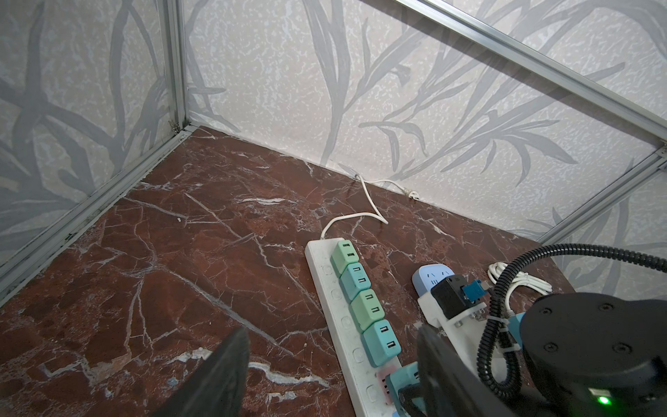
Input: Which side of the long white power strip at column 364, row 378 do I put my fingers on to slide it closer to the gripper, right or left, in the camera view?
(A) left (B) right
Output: (B)
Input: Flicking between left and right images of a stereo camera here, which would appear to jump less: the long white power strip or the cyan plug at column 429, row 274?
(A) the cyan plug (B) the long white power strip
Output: (A)
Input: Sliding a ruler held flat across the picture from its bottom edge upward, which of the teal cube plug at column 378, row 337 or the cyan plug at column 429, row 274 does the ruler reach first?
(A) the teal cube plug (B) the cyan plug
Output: (A)
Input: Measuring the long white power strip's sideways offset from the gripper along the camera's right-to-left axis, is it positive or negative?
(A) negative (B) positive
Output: (A)
